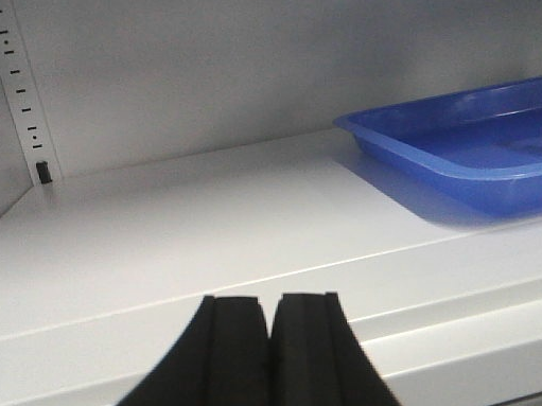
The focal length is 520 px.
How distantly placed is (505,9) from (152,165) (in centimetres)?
45.3

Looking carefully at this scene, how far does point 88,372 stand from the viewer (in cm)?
22.0

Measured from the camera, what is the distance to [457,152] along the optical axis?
0.430m

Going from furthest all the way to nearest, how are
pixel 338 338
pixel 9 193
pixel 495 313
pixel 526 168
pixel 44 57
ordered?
pixel 44 57 → pixel 9 193 → pixel 526 168 → pixel 495 313 → pixel 338 338

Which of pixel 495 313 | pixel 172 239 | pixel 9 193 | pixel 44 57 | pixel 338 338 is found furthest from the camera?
pixel 44 57

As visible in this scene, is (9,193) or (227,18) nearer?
(9,193)

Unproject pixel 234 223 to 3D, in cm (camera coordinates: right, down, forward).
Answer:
(-2.5, 1.4, 35.8)

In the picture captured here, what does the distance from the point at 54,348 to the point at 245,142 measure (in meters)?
0.396

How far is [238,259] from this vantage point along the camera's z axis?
30.0 centimetres

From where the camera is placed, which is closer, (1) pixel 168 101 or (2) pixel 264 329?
(2) pixel 264 329

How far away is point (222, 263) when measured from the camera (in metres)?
0.299

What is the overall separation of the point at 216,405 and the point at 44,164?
549 mm

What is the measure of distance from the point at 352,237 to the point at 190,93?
34.3 cm

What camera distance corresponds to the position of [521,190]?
0.891 feet

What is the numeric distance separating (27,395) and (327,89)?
18.86 inches

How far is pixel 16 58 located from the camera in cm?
53.7

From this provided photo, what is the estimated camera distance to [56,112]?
0.561 meters

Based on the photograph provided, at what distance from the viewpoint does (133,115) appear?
57.7cm

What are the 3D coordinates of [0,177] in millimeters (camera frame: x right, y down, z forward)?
(-254, -24, 494)

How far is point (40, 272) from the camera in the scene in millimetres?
328

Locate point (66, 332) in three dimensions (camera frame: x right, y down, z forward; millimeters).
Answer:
(-99, 62, 254)

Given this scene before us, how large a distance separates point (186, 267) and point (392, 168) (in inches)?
7.62

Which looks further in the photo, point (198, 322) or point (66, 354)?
point (66, 354)
